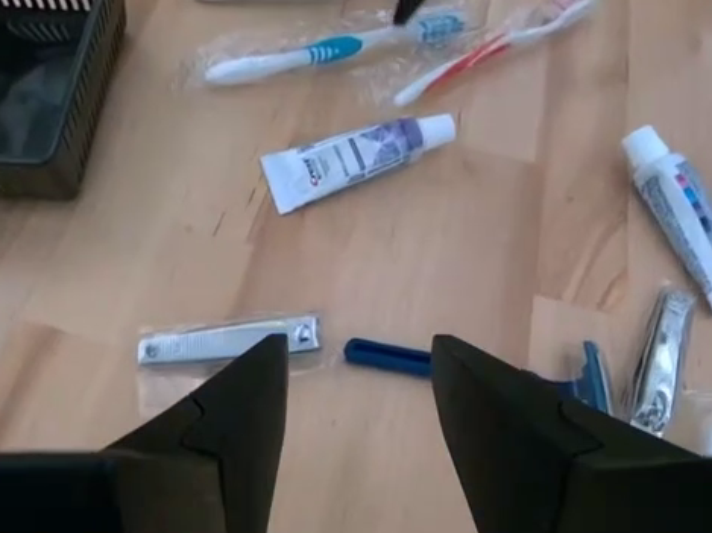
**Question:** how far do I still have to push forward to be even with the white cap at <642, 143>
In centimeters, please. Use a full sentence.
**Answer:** In the gripper's forward direction, the gap from the tips to the white cap at <642, 143> measures 17.0 cm.

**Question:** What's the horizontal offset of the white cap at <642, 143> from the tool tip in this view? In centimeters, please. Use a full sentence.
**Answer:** The side-to-side move that centers the gripper on the white cap at <642, 143> is 16.1 cm to the right.

